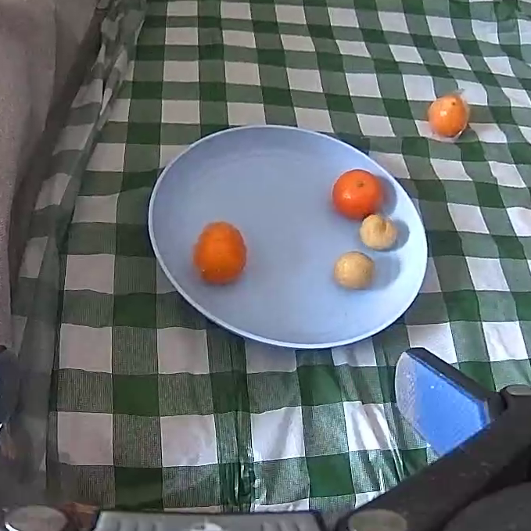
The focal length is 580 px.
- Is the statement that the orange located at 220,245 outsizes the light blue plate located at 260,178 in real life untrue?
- Yes
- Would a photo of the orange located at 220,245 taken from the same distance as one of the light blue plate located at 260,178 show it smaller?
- Yes
